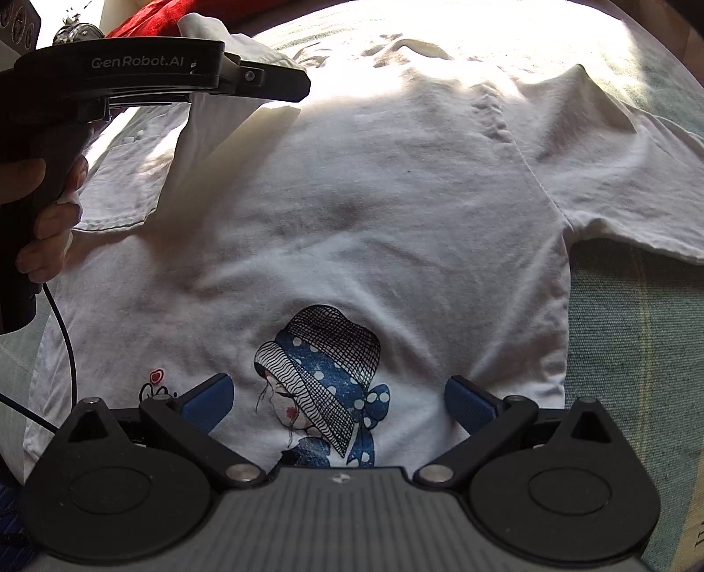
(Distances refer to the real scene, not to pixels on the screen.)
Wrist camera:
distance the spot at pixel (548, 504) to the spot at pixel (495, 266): 4.8 in
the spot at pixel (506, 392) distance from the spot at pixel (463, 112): 6.8 in
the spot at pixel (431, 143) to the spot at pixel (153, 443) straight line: 8.0 in
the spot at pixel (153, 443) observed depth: 2.9 in
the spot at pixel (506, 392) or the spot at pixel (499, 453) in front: the spot at pixel (499, 453)
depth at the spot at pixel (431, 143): 7.0 in
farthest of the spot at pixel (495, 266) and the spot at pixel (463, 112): the spot at pixel (463, 112)
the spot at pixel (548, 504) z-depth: 1.6 in
